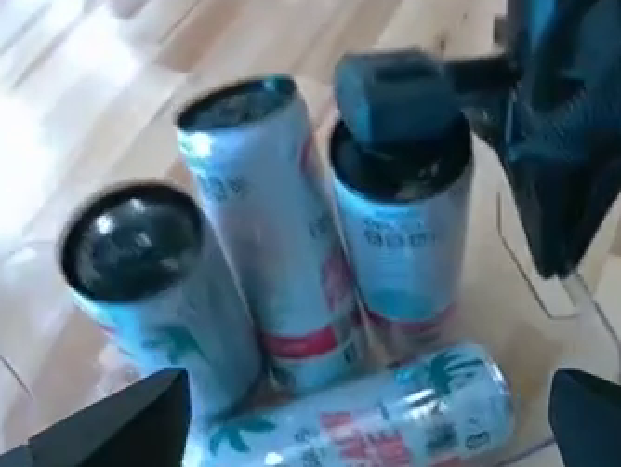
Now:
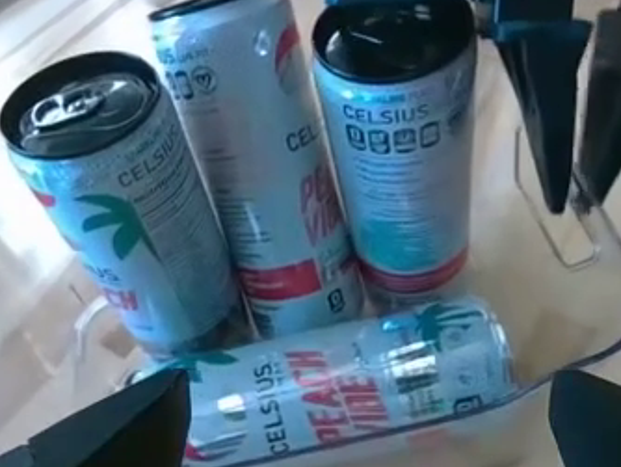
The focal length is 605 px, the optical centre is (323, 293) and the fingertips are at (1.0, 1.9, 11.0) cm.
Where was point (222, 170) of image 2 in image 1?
[250, 257]
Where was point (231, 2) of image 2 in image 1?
[257, 119]
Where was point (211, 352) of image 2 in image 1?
[246, 416]
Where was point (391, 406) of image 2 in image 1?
[415, 451]
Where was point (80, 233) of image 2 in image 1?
[139, 348]
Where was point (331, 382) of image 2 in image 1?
[363, 437]
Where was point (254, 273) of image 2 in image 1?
[277, 337]
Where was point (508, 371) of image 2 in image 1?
[508, 406]
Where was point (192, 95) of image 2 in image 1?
[224, 197]
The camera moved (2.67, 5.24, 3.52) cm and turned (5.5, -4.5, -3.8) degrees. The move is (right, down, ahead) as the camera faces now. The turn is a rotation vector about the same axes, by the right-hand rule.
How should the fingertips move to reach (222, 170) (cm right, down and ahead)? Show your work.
Match in image 1: (250, 257)
Lens distortion: small
Without the rotation = (250, 257) rotated by (-5.5, 4.5, 3.8) degrees = (299, 312)
Shift in y = 312 − 170 = 142 px
Pixels from centre = 312 − 293 = 19 px
Depth = (focal length × move down − pixels from centre × move ahead) ÷ shift = (605 × 5.24 − 19 × 3.52) ÷ 142 = (3170.2 − 66.88) ÷ 142 = 3103.32 ÷ 142 = 21.9 cm
Right of the camera = (x − centre x) × depth ÷ focal length = (222 − 323) × 21.9 ÷ 605 = -3.7 cm
Down from the camera = (y − centre y) × depth ÷ focal length = (170 − 293) × 21.9 ÷ 605 = -4.5 cm
From the fingertips = (right, down, depth) − fingertips = (-3.7, -4.5, 21.9) − (1.0, 1.9, 11.0) = (-4.7, -6.4, 10.9) cm
Would the fingertips close on that exact spot? no
